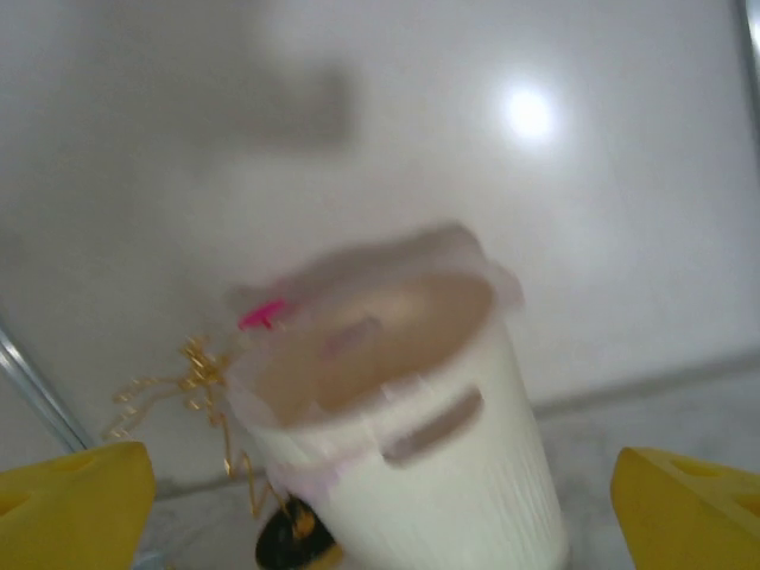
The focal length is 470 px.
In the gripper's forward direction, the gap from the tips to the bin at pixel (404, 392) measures 0.197 m.
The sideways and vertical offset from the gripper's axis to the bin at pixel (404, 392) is 0.014 m right and 0.129 m down.
